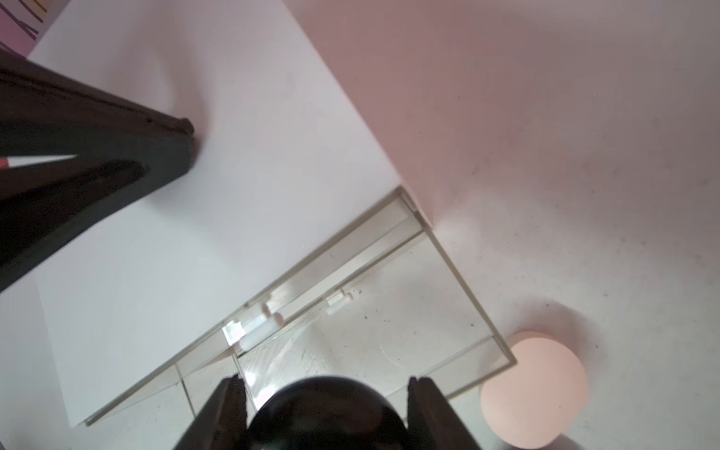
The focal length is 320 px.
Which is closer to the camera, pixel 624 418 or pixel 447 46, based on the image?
pixel 624 418

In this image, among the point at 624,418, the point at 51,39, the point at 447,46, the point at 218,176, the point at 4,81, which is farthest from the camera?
the point at 447,46

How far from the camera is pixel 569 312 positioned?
202mm

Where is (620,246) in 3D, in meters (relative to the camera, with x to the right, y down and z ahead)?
(0.151, 0.011, 0.199)

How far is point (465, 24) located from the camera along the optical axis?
233 mm

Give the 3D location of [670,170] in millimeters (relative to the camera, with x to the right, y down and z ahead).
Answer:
(176, -30, 196)

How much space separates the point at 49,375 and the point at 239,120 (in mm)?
410

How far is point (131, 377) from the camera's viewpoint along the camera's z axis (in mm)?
114

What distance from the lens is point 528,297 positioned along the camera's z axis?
20.8cm

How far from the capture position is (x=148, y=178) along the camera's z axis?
0.357 feet

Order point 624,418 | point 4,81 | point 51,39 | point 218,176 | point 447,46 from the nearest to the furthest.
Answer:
1. point 4,81
2. point 218,176
3. point 51,39
4. point 624,418
5. point 447,46

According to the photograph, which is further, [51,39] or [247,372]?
[247,372]

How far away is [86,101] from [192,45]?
0.177 feet

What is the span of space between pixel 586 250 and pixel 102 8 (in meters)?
0.29

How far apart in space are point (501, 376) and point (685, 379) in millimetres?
95

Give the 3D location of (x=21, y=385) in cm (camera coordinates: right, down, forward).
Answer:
(-39.0, 17.2, 33.2)

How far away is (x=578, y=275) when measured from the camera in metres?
0.20

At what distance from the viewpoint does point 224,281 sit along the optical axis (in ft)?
0.35

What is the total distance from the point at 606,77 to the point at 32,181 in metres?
0.29

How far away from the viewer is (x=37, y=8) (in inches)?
14.27

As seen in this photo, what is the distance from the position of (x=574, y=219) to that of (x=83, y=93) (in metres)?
0.24

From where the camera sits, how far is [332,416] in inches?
2.87
